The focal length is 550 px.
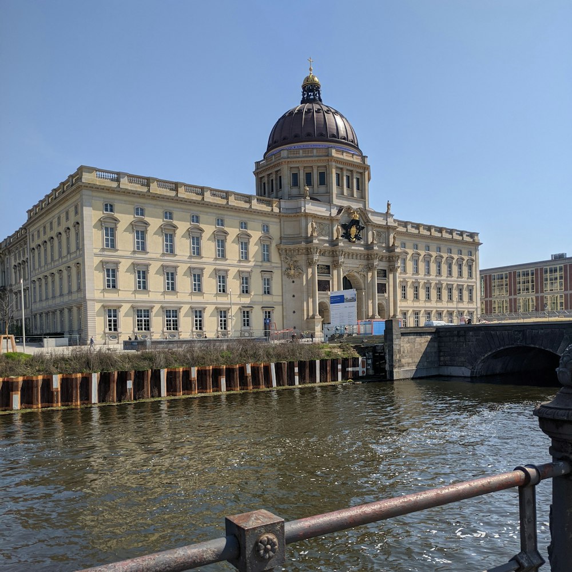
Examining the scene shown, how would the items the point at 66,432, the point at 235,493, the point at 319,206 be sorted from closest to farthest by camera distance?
the point at 235,493 < the point at 66,432 < the point at 319,206

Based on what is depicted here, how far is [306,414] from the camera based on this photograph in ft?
91.6

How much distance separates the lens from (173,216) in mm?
61000

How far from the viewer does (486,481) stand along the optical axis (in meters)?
4.11

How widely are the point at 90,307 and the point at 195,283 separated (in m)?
12.3

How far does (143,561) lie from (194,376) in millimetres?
33839

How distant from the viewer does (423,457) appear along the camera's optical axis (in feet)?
61.5

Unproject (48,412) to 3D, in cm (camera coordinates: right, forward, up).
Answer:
(-1288, 2961, -687)

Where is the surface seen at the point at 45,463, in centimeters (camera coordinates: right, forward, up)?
(-832, 1889, -614)

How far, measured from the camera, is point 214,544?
321cm

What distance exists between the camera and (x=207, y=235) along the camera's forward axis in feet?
209

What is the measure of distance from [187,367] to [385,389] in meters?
13.9

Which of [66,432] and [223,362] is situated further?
[223,362]

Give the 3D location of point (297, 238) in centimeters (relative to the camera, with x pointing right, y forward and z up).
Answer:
(144, 7069, 611)

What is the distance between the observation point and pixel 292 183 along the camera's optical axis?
79.0 metres

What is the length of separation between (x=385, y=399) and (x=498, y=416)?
796 cm

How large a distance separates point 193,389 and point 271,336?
25.0m

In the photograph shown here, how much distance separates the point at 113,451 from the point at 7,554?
8.64 meters

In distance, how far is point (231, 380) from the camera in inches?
1494

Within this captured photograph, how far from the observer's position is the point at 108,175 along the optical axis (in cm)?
5691

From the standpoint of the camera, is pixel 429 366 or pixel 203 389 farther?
pixel 429 366

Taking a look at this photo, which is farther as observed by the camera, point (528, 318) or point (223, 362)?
point (528, 318)

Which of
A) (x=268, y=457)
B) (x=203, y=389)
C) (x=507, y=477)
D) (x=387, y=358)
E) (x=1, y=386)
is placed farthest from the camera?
(x=387, y=358)
